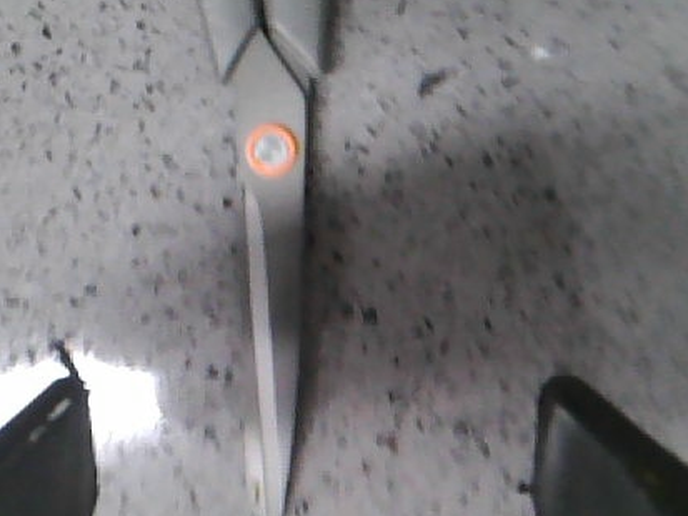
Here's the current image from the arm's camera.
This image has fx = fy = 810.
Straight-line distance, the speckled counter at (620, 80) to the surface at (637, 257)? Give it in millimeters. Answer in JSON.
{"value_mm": 39}
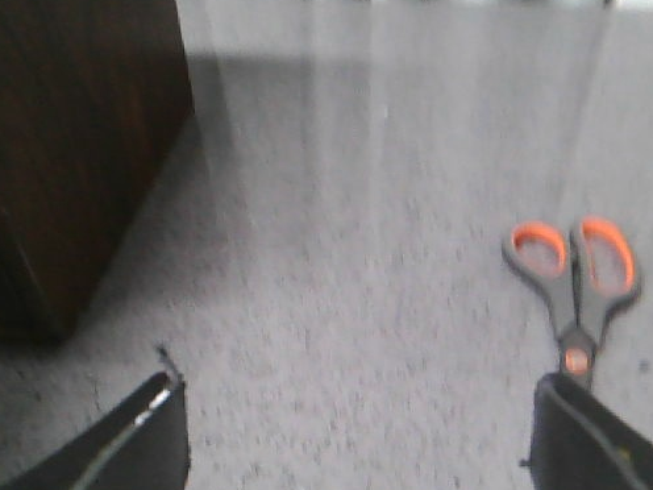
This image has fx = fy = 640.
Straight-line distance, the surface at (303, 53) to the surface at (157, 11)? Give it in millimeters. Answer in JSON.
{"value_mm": 184}
